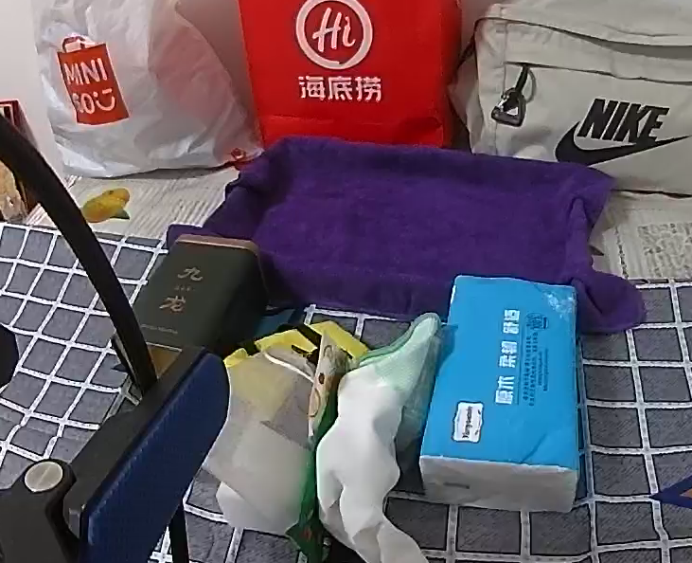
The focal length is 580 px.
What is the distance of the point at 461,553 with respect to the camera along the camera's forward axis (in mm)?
314

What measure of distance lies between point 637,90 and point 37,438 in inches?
24.78

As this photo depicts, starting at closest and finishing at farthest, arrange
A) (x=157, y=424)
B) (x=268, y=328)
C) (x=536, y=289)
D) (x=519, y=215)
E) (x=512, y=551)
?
(x=157, y=424) < (x=512, y=551) < (x=536, y=289) < (x=268, y=328) < (x=519, y=215)

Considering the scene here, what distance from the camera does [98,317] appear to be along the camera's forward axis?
0.50 metres

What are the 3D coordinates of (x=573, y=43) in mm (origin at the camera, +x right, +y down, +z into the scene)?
(225, -239, 521)

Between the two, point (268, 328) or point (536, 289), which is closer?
point (536, 289)

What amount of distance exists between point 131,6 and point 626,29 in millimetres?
523

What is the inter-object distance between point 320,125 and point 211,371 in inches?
22.38

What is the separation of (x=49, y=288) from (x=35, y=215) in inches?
6.80

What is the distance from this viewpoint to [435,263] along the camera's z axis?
0.51m

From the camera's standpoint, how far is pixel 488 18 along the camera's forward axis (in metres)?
0.55

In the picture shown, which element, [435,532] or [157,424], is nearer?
[157,424]

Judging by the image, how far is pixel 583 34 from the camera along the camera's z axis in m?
0.51

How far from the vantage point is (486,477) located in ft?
1.01

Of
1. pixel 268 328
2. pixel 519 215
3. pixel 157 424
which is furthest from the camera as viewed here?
pixel 519 215

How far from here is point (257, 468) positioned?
0.32 metres

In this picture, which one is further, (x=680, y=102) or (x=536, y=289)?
(x=680, y=102)

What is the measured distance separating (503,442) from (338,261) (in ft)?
0.85

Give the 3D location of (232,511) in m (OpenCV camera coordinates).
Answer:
(-0.071, 0.134, 0.319)

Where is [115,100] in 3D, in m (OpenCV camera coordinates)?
(-0.262, -0.183, 0.586)

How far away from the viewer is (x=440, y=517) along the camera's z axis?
331 millimetres

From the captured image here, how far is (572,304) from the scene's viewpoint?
1.244 feet

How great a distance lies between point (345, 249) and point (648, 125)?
32.8 cm
